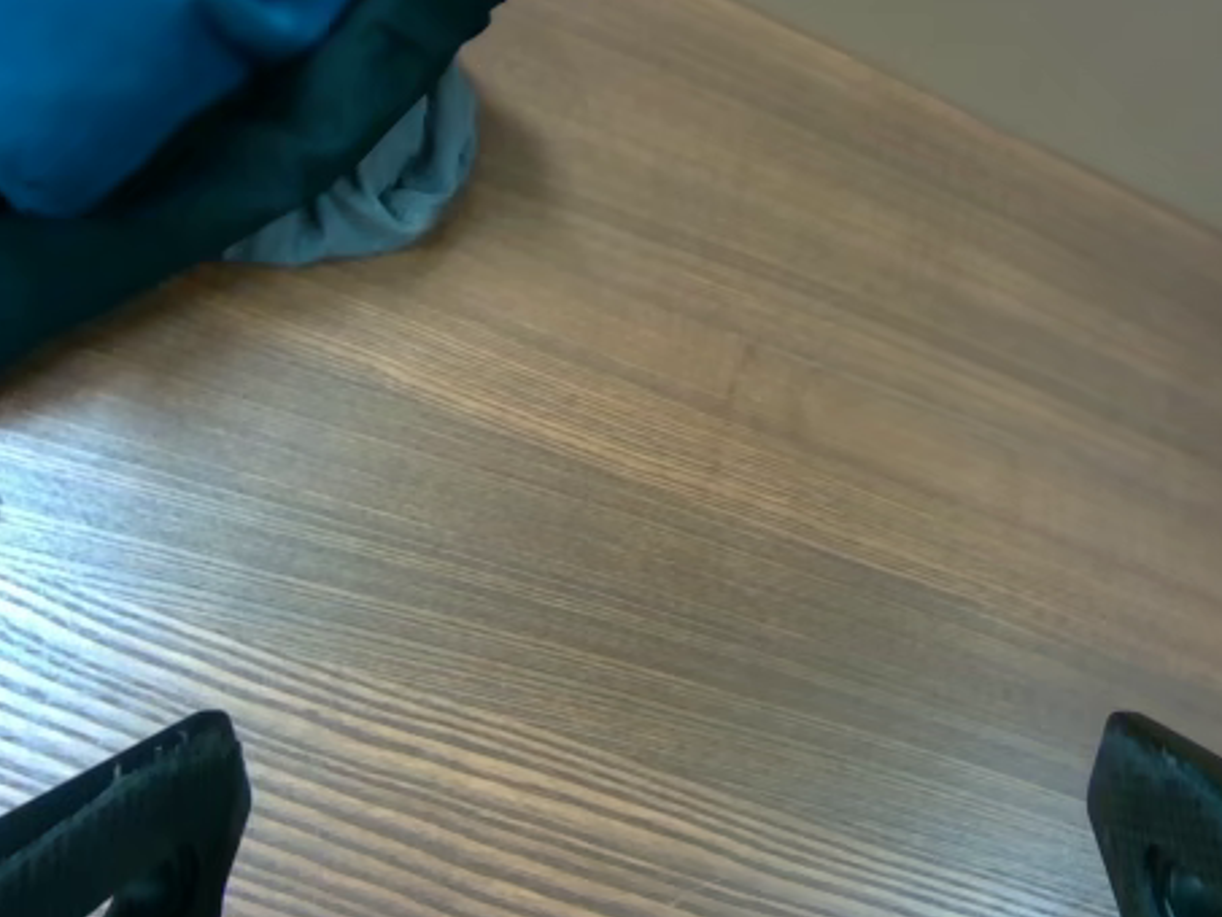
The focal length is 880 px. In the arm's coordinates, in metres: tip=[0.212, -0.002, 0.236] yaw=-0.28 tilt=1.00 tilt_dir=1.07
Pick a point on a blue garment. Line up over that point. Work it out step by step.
Blue garment: pixel (12, 71)
Going straight down, the gripper lands at: (434, 871)
Gap right in the picture: about -0.163 m
Gap up in the picture: about 0.202 m
Picture right, in the arm's axes = (cos(yaw), sin(yaw)) = (cos(-0.28), sin(-0.28)) = (0.961, -0.276)
Picture up, in the arm's axes = (-sin(yaw), cos(yaw)) = (0.276, 0.961)
Move = gap right * picture right + gap up * picture up = -0.163 * (0.961, -0.276) + 0.202 * (0.276, 0.961) = (-0.101, 0.239) m
New position = tip + move = (0.212, -0.002) + (-0.101, 0.239) = (0.111, 0.237) m
Length of the move = sqrt((-0.101)^2 + 0.239^2) = 0.259 m
Lined up before the move (within 0.02 m)? 0.259 >= 0.02, so no
